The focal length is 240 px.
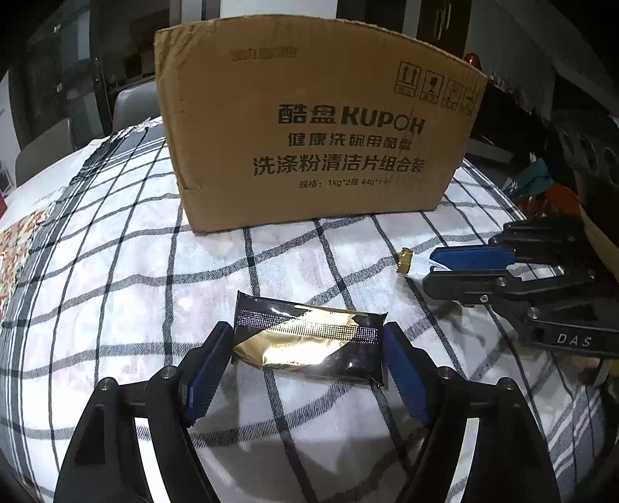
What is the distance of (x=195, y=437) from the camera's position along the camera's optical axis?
0.284 feet

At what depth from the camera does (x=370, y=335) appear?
11.3 cm

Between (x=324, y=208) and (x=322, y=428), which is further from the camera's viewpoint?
(x=324, y=208)

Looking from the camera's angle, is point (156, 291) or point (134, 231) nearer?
point (156, 291)

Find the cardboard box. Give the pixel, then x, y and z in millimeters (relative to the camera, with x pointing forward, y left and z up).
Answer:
[321,120], at (122, -9, 84)

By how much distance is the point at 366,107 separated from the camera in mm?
120

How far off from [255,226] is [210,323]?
85 mm

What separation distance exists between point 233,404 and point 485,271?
149 mm

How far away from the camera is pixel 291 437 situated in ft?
0.309

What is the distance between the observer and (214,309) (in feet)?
0.445

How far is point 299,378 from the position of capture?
11.5 cm

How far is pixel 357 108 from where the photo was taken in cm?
12.0

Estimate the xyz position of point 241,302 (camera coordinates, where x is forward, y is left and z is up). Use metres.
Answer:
(0.121, 0.034, -0.021)

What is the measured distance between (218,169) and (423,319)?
0.162m

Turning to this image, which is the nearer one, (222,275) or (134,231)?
(222,275)

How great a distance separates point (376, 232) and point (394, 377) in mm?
125

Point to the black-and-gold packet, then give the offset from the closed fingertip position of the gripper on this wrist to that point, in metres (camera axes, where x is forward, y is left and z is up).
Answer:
(309,337), offset (-0.018, -0.002, -0.001)

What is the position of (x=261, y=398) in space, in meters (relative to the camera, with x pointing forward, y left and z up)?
(0.106, 0.023, -0.069)

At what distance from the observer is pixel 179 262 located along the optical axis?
0.156 metres

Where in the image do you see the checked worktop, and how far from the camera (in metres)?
(127, 271), 0.146 metres
